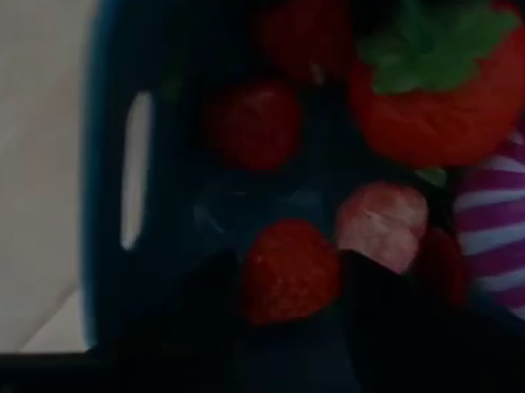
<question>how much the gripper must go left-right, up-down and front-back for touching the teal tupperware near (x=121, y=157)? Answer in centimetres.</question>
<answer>3.3 to the left, 3.7 up and 2.3 back</answer>
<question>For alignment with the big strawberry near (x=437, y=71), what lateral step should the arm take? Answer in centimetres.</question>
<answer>2.6 to the right</answer>
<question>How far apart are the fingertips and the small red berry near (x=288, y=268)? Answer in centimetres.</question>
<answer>1.2</answer>
